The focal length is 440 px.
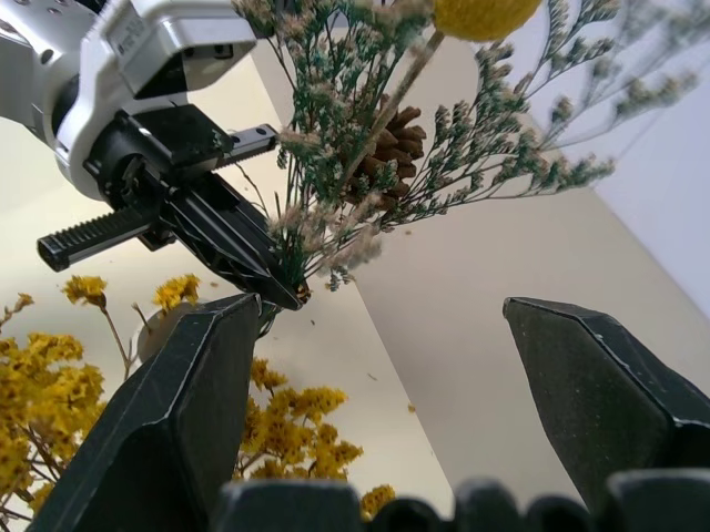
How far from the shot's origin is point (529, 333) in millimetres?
97

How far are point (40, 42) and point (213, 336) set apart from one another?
175 mm

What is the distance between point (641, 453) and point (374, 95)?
113 millimetres

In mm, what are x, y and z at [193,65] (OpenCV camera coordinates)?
(-57, -72, 158)

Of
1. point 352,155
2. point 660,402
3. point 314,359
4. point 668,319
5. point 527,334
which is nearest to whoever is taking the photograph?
point 660,402

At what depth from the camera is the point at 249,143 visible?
0.218 meters

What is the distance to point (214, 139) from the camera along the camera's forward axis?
0.189m

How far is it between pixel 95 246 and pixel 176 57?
0.076 meters

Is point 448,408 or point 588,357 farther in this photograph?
point 448,408

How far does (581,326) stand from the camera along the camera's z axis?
0.250 ft

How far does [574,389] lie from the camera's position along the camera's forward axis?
78 mm

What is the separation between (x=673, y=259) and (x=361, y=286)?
410 millimetres

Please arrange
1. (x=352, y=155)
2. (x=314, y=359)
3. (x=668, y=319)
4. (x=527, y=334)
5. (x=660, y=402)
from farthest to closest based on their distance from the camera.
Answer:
(x=668, y=319)
(x=314, y=359)
(x=352, y=155)
(x=527, y=334)
(x=660, y=402)

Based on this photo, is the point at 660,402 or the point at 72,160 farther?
the point at 72,160

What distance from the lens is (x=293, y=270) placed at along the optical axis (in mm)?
175

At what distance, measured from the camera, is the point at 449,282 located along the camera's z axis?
0.496 metres

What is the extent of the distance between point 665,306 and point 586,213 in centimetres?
15.8

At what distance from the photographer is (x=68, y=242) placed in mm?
159

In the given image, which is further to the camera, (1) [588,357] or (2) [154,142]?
(2) [154,142]

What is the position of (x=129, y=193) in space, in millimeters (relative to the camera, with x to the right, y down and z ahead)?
(-92, -30, 183)

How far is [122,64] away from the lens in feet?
0.497

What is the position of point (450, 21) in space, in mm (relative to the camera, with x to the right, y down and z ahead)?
(26, -64, 115)

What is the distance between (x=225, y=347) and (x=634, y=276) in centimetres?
63.6
